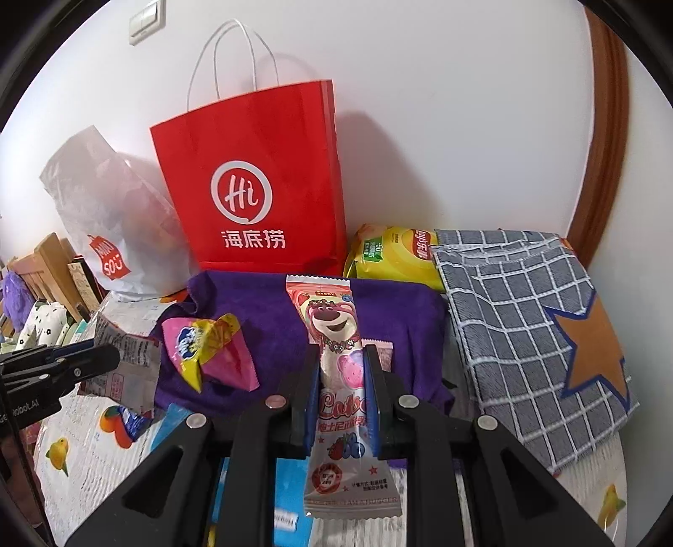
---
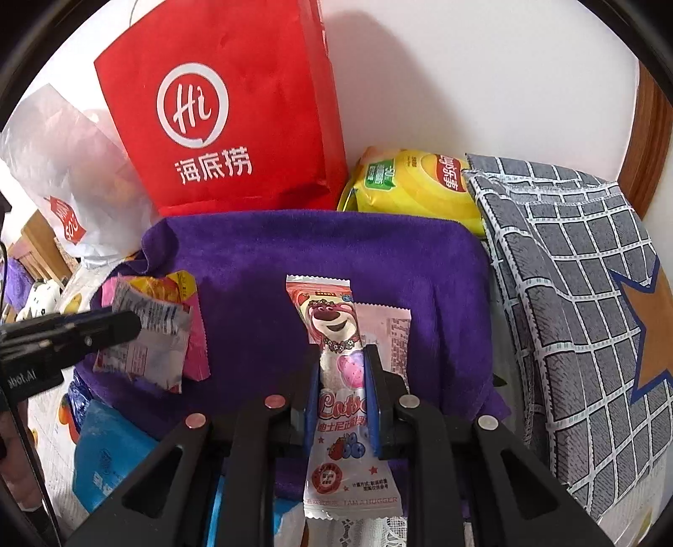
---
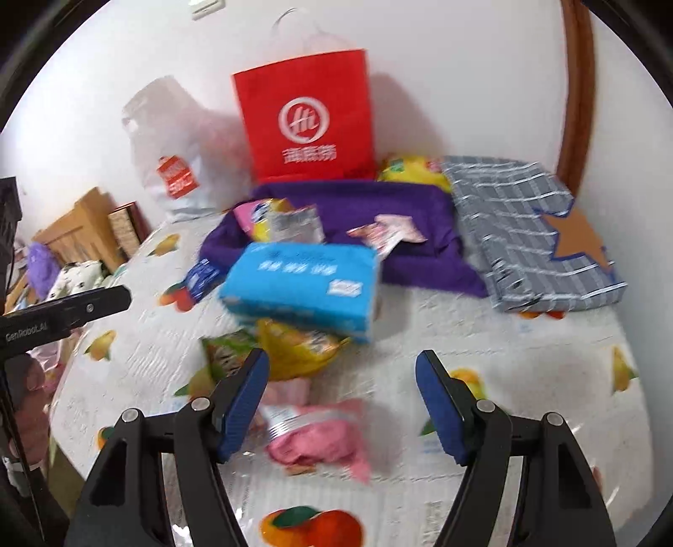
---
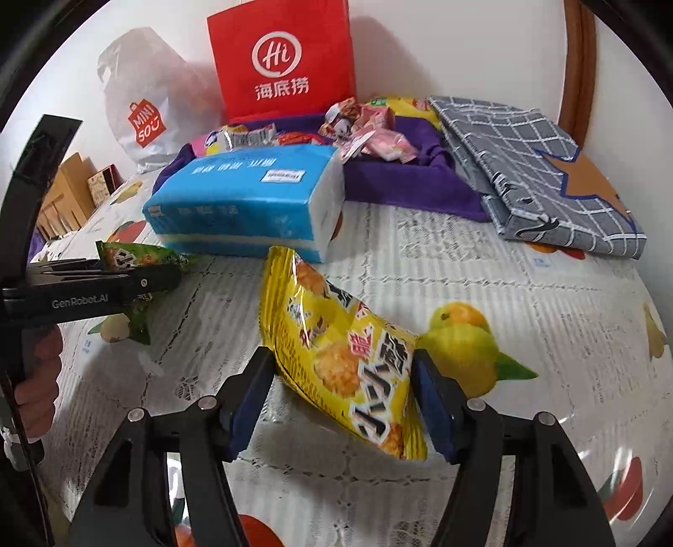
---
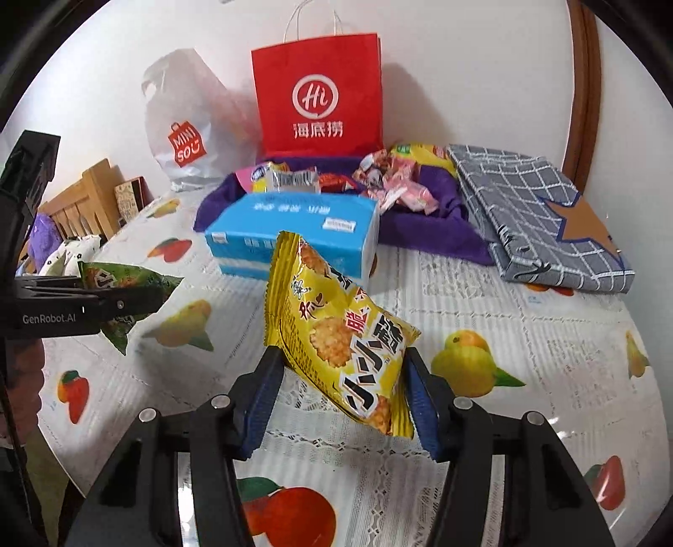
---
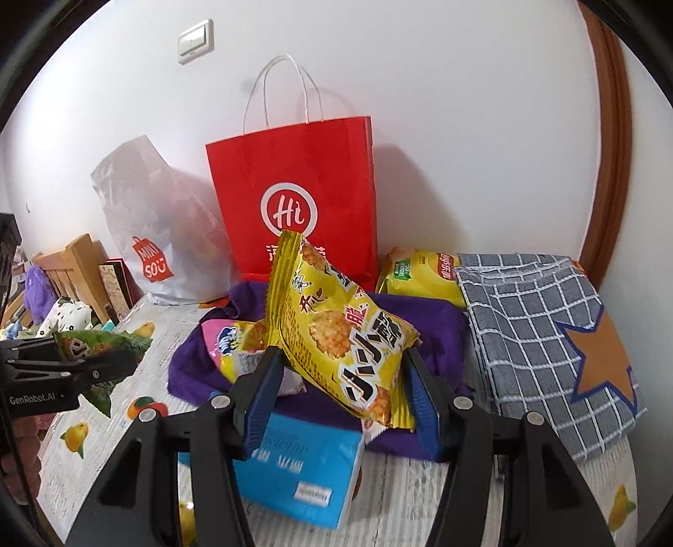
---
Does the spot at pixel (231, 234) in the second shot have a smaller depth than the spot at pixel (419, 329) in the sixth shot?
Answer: Yes.
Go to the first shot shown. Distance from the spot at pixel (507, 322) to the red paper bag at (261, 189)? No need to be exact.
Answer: 33 centimetres.
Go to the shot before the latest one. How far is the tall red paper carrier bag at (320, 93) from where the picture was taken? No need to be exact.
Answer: 35 centimetres.
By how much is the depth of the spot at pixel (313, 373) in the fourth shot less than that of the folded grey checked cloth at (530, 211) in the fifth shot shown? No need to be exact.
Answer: 21 centimetres.
